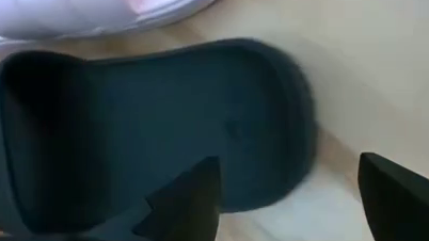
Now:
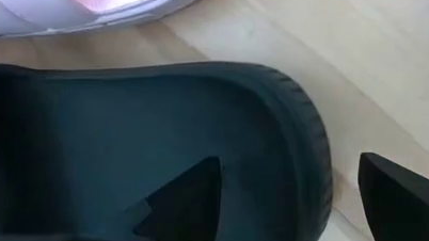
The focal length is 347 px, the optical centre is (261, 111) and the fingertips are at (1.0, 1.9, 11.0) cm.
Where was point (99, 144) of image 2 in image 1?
[134, 115]
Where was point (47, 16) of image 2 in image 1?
[102, 14]
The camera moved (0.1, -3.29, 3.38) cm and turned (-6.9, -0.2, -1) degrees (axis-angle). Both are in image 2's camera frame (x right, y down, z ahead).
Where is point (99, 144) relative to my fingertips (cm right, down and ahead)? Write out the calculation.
Same point in image 1: (134, 115)
Lens distortion: small
With the camera's turn undone = (134, 115) rotated by (6.9, 0.2, 1) degrees = (135, 71)
Shift in y = 71 - 144 = -73 px
Pixels from centre = 71 - 111 = -40 px
Depth = (focal length × move down - pixels from centre × move ahead) / shift = (347 × (-3.29) - (-40) × 3.38) / (-73) = (-1141.63 - (-135.2)) / (-73) = -1006.43 / (-73) = 13.8 cm
Right of the camera = (x - centre x) × depth / focal length = (99 - 261) × 13.8 / 347 = -6.4 cm
Down from the camera = (y - centre y) × depth / focal length = (144 - 111) × 13.8 / 347 = 1.3 cm
Offset = (right, down, depth) - fingertips = (-6.4, 1.3, 13.8) - (1.0, 1.9, 11.0) = (-7.4, -0.6, 2.8) cm
Would the fingertips close on that exact spot? no
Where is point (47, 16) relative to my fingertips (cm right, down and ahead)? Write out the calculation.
Same point in image 1: (102, 14)
Lens distortion: small
With the camera's turn undone = (102, 14) rotated by (6.9, 0.2, 1) degrees = (99, -36)
Shift in x = 99 - 47 = 52 px
Pixels from centre = 99 - 261 = -162 px
Depth = (focal length × move right - pixels from centre × move ahead) / shift = (347 × 0.1 - (-162) × 3.38) / 52 = (34.7 - (-547.56)) / 52 = 582.26 / 52 = 11.2 cm
Right of the camera = (x - centre x) × depth / focal length = (47 - 261) × 11.2 / 347 = -6.9 cm
Down from the camera = (y - centre y) × depth / focal length = (16 - 111) × 11.2 / 347 = -3.1 cm
Offset = (right, down, depth) - fingertips = (-6.9, -3.1, 11.2) - (1.0, 1.9, 11.0) = (-7.9, -5.0, 0.2) cm
Would the fingertips close on that exact spot? no
